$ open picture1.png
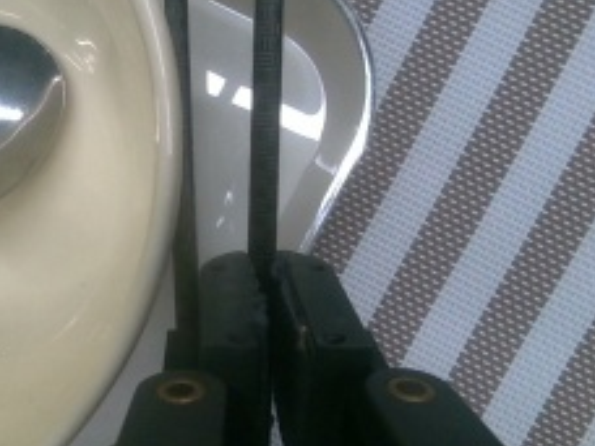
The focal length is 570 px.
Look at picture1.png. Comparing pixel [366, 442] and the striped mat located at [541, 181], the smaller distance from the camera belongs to pixel [366, 442].
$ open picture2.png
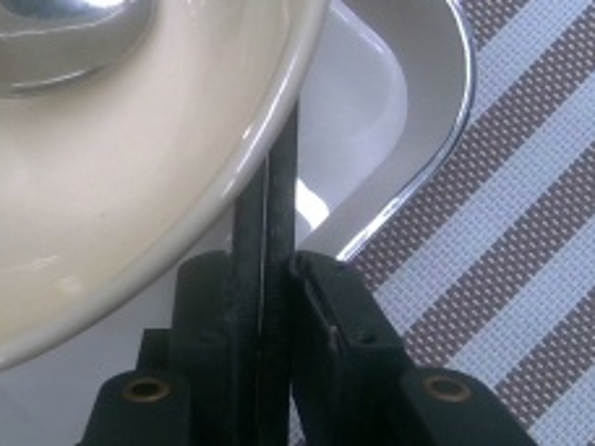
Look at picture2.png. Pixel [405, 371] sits 7.3 centimeters from the camera.
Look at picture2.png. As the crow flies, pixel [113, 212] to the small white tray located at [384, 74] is 7.1 centimeters.
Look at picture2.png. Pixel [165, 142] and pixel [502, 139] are 8.0 centimeters apart.
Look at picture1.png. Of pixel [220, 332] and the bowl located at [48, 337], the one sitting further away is the bowl located at [48, 337].
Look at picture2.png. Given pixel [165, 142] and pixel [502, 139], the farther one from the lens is pixel [502, 139].
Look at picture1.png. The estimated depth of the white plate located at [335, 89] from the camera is 14.1 centimeters.
